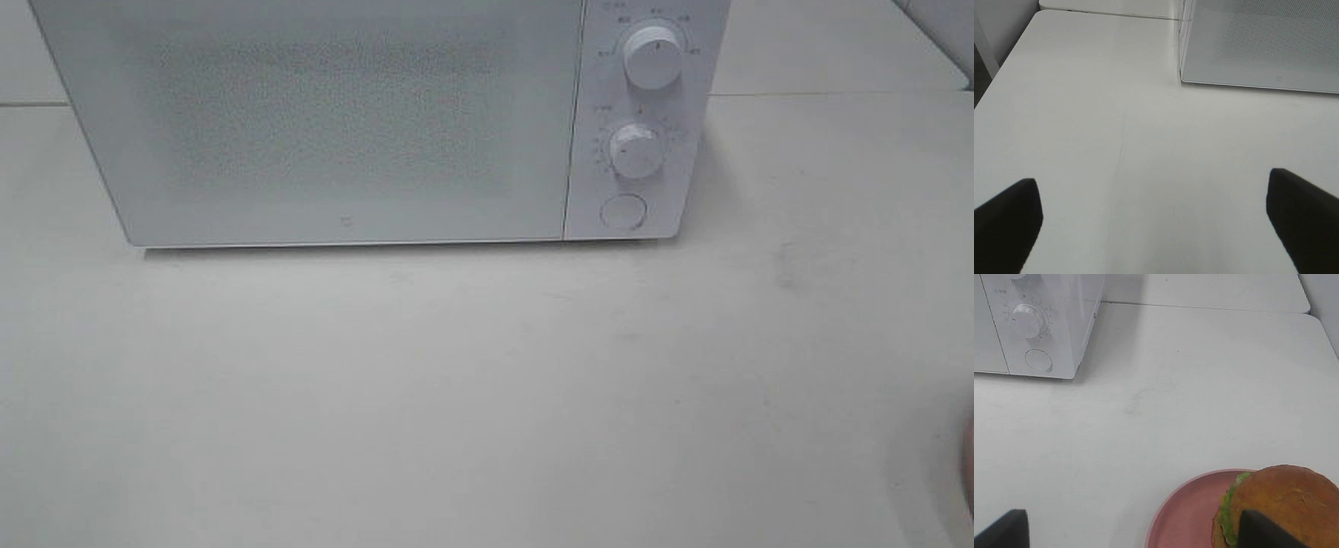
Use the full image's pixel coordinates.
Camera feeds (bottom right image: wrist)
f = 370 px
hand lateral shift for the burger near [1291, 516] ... Right: 10.5 cm.
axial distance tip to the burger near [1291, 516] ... 10.9 cm.
